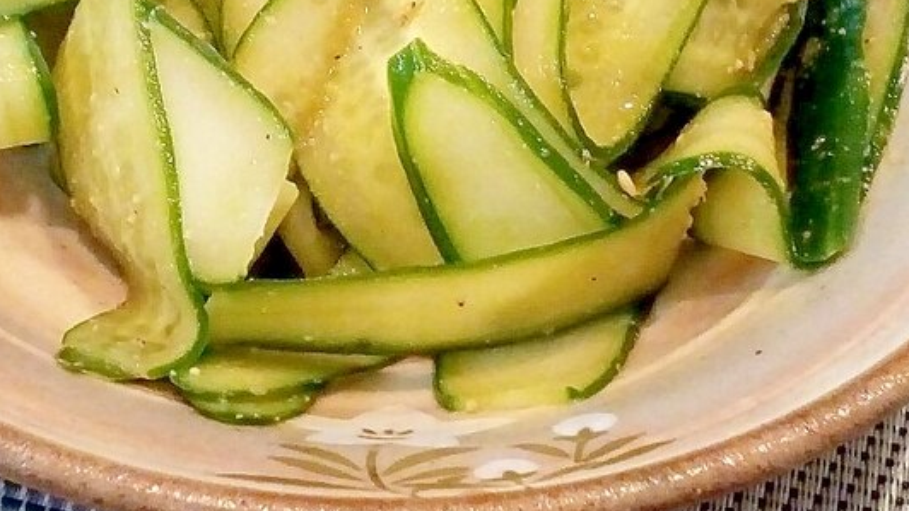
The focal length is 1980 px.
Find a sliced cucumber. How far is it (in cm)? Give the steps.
Location: (463, 293)
Edge pixels: (214, 337), (675, 255)
Size in the image = sqrt((675 - 214)^2 + (337 - 255)^2) = 468 px
Real size: about 6.9 cm
Depth = focal length * real size / size in the image = 1980 * 6.9 / 468 = 29.2 cm
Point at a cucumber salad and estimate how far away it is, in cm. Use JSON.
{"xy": [380, 33], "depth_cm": 30.9}
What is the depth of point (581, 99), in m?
0.315
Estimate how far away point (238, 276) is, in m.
0.291
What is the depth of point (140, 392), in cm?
28.4
